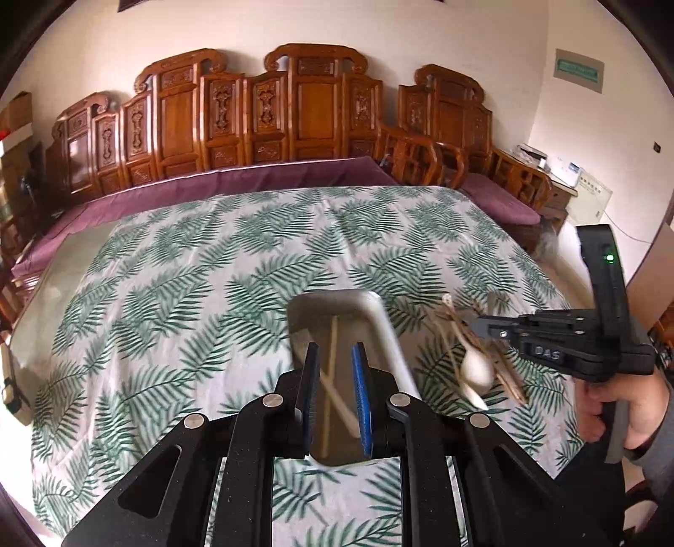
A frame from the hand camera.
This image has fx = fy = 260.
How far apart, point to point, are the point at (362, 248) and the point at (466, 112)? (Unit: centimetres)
about 142.4 cm

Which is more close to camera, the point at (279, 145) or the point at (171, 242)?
the point at (171, 242)

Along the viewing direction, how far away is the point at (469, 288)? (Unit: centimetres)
about 44.0 cm

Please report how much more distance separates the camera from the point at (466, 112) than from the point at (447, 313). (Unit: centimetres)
about 78.8 cm

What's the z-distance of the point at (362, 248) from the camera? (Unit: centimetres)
about 49.7 cm

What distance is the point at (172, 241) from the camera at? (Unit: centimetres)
about 47.6 cm

